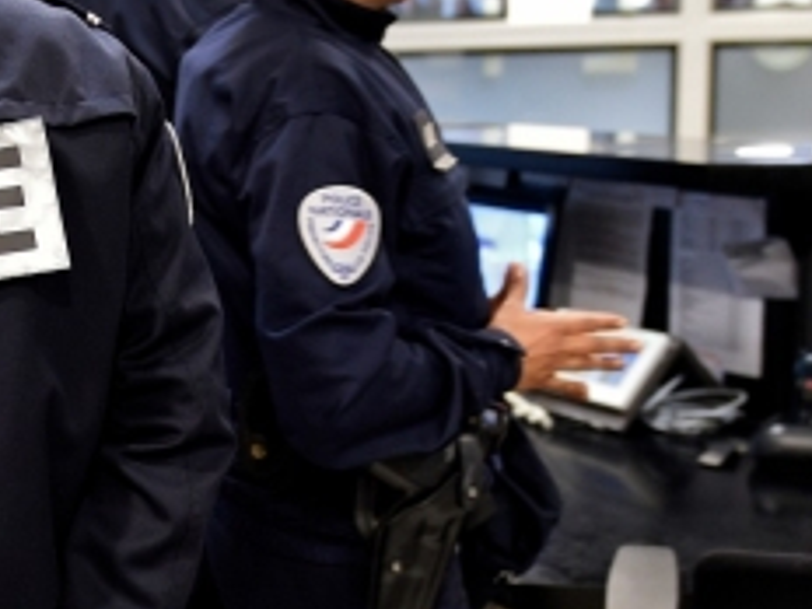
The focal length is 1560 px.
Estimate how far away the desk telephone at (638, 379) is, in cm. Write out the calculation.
Opposite edges: (554, 417), (688, 347)
Real size across the line of sight ≈ 21.4 cm
Size in pixels = sqrt((688 - 554)^2 + (417 - 347)^2) = 151 px
Depth = focal length * real size / size in pixels = 1560 * 21.4 / 151 = 221.1 cm
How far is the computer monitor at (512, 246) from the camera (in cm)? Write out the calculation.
Opposite edges: (533, 207), (533, 305)
Real size across the line of sight ≈ 15.4 cm
Size in pixels = 305 - 207 = 98 px
Depth = focal length * real size / size in pixels = 1560 * 15.4 / 98 = 245.1 cm
